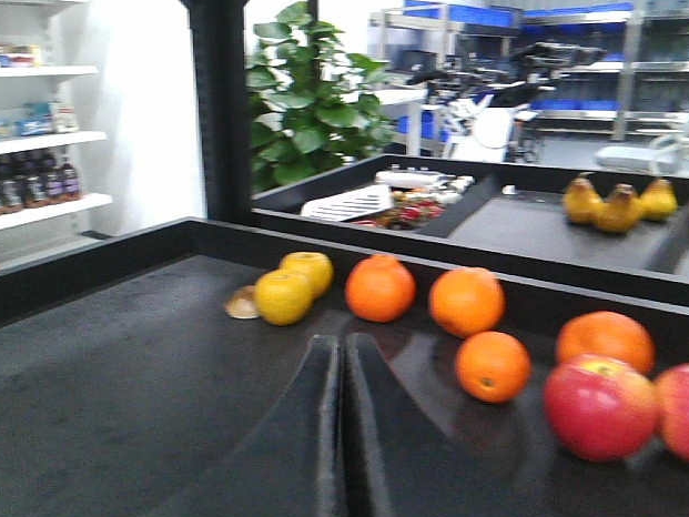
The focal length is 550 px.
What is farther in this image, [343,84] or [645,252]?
[343,84]

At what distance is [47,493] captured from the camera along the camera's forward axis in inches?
19.12

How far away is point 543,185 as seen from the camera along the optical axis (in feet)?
4.770

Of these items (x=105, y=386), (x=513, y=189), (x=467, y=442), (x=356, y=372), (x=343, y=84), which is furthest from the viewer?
(x=343, y=84)

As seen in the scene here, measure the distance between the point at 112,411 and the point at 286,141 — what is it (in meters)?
1.987

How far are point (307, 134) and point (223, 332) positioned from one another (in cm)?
167.1

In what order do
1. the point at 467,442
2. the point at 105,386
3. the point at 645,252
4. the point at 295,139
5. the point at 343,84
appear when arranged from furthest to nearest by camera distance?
the point at 343,84
the point at 295,139
the point at 645,252
the point at 105,386
the point at 467,442

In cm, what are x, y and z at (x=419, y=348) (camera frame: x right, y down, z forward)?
(9.7, 11.6, 71.4)

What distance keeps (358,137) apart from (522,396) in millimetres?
2075

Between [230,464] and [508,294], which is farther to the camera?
[508,294]

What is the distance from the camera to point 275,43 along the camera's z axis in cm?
244.6

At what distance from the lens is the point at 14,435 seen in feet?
1.836

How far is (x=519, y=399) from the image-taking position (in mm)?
608

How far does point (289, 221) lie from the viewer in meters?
1.054

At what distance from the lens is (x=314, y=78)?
249.9 centimetres

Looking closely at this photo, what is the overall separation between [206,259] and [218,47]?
38.1 centimetres

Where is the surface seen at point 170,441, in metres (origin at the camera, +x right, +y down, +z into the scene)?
(-0.170, 0.179, 0.550)

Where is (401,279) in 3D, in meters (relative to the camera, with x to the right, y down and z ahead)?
(0.079, 0.028, 0.762)

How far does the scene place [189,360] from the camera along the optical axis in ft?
2.277

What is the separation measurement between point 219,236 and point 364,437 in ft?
3.183

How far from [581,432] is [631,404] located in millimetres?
48

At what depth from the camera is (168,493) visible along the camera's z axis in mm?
485
